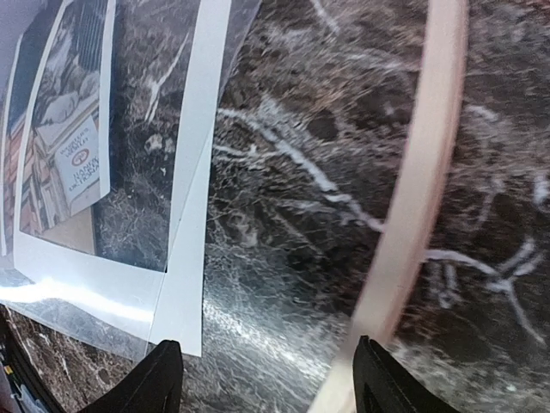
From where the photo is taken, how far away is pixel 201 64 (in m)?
0.172

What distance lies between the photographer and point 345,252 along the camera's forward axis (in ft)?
0.437

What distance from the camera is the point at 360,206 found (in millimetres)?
131

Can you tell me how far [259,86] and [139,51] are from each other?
0.122 metres

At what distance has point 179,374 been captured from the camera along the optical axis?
0.298 ft

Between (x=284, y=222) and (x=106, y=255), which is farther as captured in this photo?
(x=106, y=255)

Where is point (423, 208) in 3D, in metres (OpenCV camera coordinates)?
(0.061, 0.001, 0.105)

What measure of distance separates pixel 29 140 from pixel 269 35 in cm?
30.5

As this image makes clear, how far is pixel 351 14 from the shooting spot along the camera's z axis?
0.136 meters

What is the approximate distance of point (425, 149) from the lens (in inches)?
4.10

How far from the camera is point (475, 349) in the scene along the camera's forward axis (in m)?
0.105

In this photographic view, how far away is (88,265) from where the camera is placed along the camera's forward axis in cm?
20.1

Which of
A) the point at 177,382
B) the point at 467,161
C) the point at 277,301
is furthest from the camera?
the point at 277,301

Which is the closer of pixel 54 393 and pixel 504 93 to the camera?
pixel 504 93

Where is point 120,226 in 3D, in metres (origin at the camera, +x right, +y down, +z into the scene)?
(-0.103, 0.014, 0.190)

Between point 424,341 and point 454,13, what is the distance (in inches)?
6.12

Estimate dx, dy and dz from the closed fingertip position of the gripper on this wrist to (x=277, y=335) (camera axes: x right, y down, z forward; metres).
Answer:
(0.005, 0.015, 0.050)

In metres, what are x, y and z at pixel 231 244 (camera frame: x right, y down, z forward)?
(-0.019, 0.020, 0.156)

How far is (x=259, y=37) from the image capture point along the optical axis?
0.515ft

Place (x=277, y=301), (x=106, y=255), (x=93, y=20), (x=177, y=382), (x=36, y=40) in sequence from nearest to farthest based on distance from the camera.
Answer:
(x=177, y=382)
(x=277, y=301)
(x=106, y=255)
(x=93, y=20)
(x=36, y=40)

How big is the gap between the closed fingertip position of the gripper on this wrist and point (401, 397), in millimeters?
49

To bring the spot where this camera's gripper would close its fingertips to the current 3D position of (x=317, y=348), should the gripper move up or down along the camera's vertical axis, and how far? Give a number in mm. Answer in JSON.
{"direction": "down", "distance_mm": 19}

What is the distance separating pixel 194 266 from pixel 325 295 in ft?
0.249

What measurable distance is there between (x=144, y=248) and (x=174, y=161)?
60 millimetres

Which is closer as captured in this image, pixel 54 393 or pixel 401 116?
pixel 401 116

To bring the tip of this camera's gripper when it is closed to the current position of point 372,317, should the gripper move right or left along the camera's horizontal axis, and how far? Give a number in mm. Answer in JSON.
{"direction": "right", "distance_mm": 43}

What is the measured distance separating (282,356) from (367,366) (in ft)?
0.233
